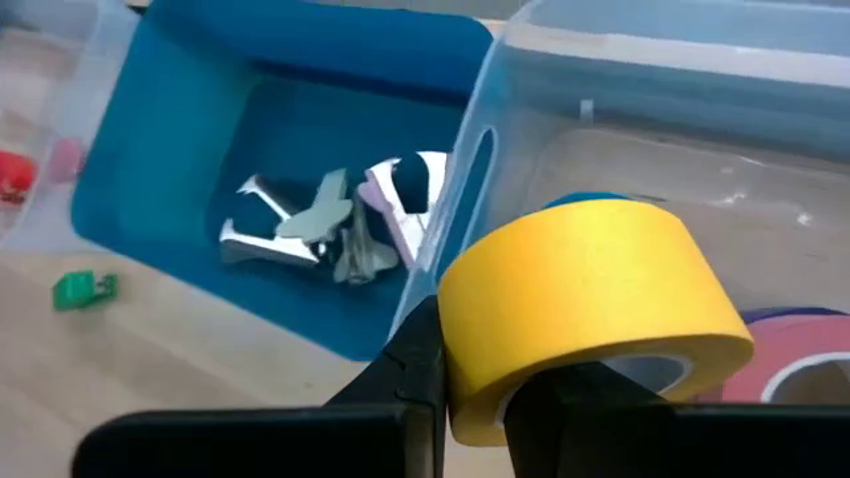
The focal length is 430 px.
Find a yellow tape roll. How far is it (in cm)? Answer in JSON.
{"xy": [586, 311], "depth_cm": 6.3}
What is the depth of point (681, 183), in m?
0.182
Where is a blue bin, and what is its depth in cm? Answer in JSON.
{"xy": [201, 146], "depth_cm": 25.3}
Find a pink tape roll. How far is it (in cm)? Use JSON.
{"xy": [797, 372], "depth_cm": 11.6}
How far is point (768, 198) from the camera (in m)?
0.171
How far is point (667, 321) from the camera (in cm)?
6.2
